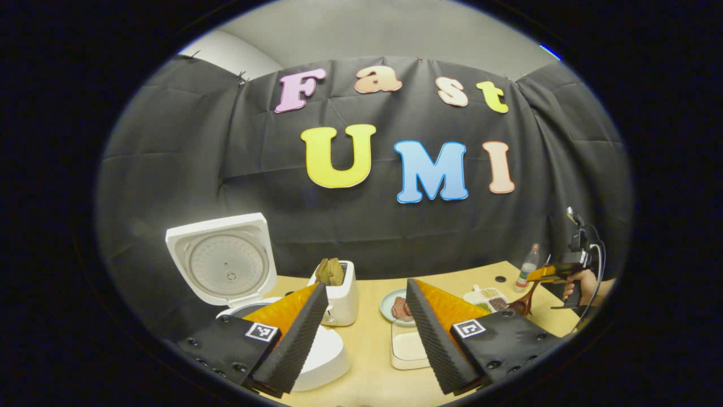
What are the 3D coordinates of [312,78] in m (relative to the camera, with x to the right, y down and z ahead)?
(-0.288, -0.815, 0.735)

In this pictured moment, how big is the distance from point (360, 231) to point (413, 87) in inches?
34.75

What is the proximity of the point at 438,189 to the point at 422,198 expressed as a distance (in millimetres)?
93

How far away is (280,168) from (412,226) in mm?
716

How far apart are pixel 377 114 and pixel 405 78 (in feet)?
1.012

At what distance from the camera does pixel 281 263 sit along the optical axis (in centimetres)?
86.9

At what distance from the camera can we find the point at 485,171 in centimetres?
74.8

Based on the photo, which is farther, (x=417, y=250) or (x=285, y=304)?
(x=417, y=250)

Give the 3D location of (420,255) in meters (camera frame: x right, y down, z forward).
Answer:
(0.288, 0.276, 0.849)

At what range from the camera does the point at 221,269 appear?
29.9cm

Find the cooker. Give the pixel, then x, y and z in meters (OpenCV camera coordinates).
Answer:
(226, 265), at (-0.322, 0.157, 0.311)

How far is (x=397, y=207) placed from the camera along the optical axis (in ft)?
2.683

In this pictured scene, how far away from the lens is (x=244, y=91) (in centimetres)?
74.5

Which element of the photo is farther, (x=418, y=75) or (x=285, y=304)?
(x=418, y=75)

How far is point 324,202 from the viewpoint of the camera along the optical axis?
0.828m

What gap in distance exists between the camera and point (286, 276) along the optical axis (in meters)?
0.873

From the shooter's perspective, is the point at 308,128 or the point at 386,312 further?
the point at 308,128

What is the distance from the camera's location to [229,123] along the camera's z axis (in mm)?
759
